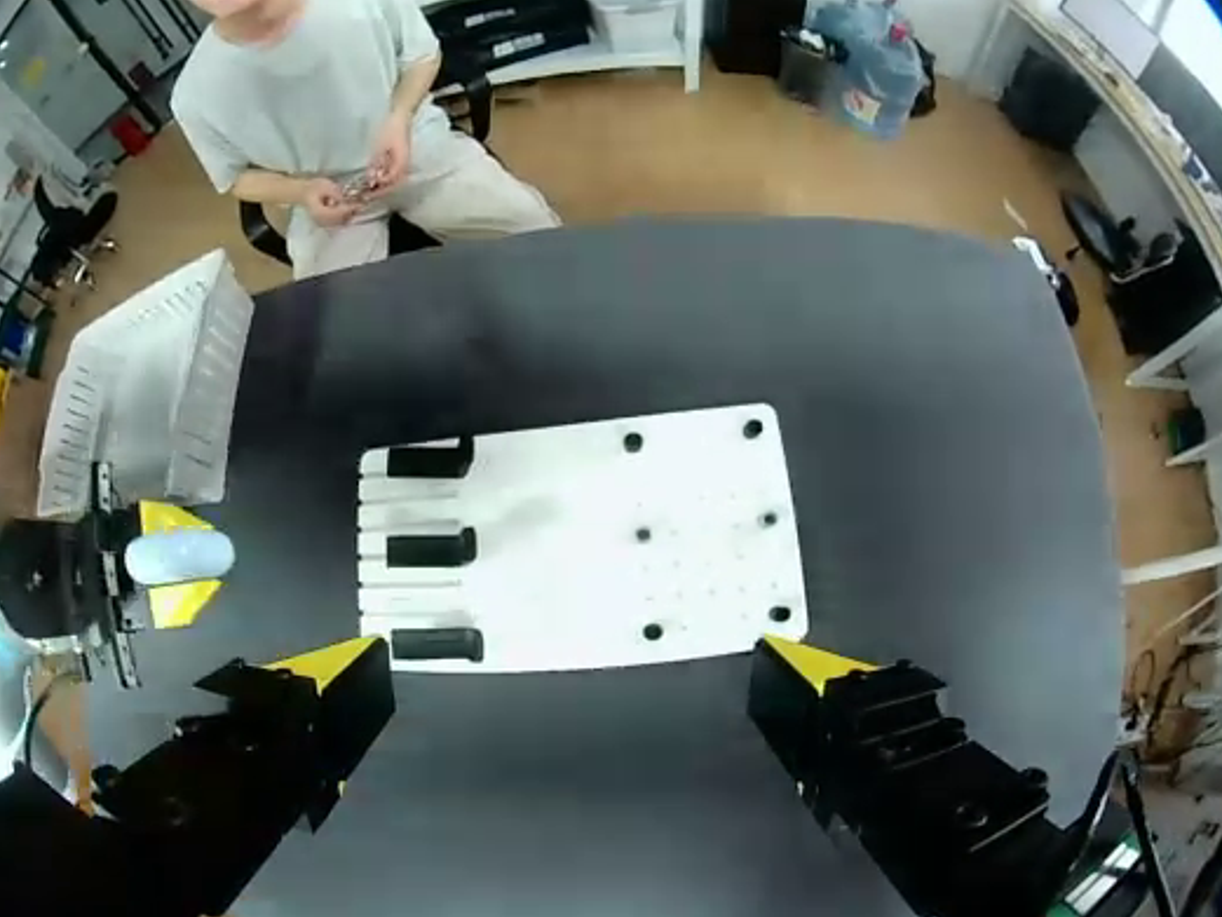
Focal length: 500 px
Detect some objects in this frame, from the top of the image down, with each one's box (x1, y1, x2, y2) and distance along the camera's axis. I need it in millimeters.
1. black office chair: [239, 54, 493, 265]; 805 mm
2. white perforated board: [359, 406, 807, 673]; 308 mm

